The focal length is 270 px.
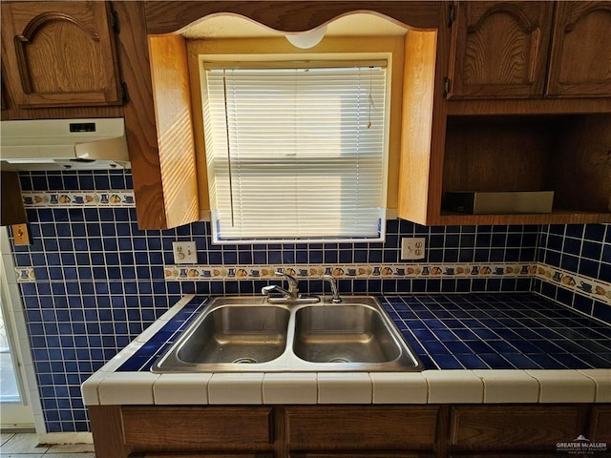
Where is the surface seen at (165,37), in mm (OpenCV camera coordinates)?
(-534, -731, 1040)

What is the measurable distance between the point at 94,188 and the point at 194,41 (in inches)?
32.9

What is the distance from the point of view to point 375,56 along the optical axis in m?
1.26

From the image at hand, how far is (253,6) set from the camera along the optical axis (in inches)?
35.0

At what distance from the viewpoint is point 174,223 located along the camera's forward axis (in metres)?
1.09

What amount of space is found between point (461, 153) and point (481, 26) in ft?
1.59

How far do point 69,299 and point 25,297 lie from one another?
23 centimetres

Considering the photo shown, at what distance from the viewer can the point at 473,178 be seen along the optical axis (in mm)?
1257

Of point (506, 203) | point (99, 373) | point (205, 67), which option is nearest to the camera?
point (99, 373)

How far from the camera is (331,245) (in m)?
1.38

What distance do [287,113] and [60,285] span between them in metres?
1.45

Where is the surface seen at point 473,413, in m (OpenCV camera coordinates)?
(0.49, 0.54, 0.79)

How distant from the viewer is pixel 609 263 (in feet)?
3.52

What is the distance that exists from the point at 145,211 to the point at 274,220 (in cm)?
59

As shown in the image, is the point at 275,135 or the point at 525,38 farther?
the point at 275,135

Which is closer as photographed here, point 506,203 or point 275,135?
point 506,203

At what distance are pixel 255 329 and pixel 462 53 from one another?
54.3 inches

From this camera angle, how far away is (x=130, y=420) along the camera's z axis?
31.8 inches

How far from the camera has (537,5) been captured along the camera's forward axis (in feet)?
2.90

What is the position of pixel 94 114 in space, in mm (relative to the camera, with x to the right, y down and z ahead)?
(-732, -398, 943)

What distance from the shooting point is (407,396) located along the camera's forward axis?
0.78 m

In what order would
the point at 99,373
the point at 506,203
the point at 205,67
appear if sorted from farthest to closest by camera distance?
the point at 205,67
the point at 506,203
the point at 99,373

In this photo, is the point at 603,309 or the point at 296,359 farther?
the point at 603,309
